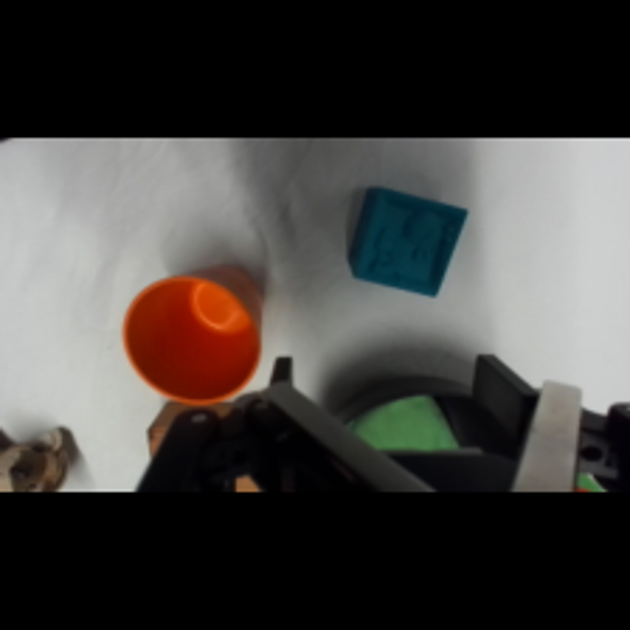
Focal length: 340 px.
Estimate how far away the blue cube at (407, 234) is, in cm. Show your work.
True span ≈ 5.2 cm
Edges: (396, 284), (417, 197)
Span in pixels = √((417 - 396)² + (284 - 197)²) = 89 px
Distance = focal length × true span / span in pixels = 340 × 5.2 / 89 = 19.9 cm
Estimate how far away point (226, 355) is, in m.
0.247
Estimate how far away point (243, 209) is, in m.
0.245
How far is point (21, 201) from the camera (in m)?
0.245
